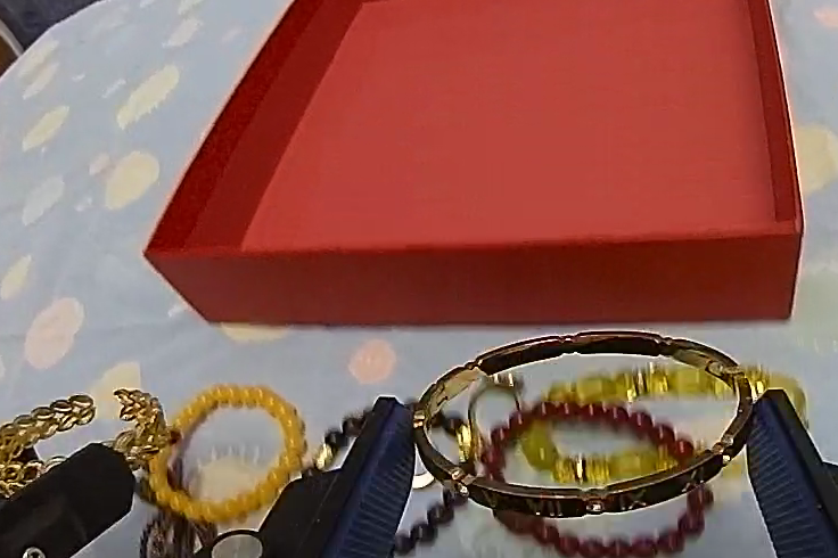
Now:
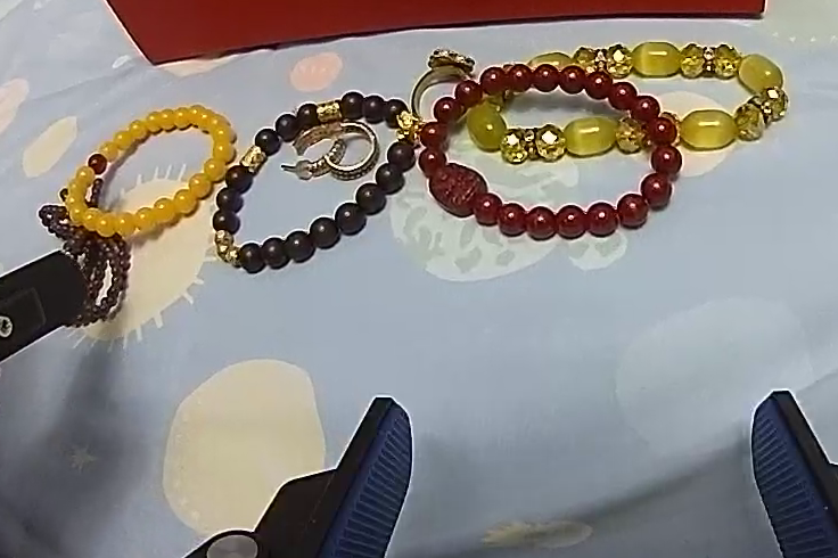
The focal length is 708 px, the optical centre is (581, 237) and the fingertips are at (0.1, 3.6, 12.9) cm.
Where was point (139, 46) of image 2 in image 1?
[193, 306]
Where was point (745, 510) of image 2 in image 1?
out of view
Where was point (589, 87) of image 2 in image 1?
[631, 425]
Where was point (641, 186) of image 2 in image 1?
[677, 523]
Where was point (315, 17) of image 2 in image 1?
[366, 308]
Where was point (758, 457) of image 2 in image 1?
out of view
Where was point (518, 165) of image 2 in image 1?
[569, 489]
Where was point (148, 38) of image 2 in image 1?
[202, 303]
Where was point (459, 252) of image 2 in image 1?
out of view
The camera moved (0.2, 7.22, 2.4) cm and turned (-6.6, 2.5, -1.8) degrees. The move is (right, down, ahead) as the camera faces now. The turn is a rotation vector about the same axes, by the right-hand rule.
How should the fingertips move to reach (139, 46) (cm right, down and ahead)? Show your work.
Same point in image 1: (193, 306)
Lens distortion: too large to triangulate
Depth by eye ≈ 23.9 cm
Right of the camera ≈ -18.0 cm
Down from the camera ≈ -7.8 cm
From the fingertips = (right, down, depth) − fingertips = (-18.0, -7.8, 23.9) − (0.1, 3.6, 12.9) = (-18.1, -11.4, 11.0) cm
Between the fingers? no
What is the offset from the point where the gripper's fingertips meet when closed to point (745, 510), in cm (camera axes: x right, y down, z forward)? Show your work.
Same point in image 1: out of view, so can't triangulate
Depth by eye ≈ 13.4 cm
Right of the camera ≈ 3.3 cm
Down from the camera ≈ 5.6 cm
From the fingertips = (right, down, depth) − fingertips = (3.3, 5.6, 13.4) − (0.1, 3.6, 12.9) = (3.2, 2.0, 0.5) cm
Between the fingers? no
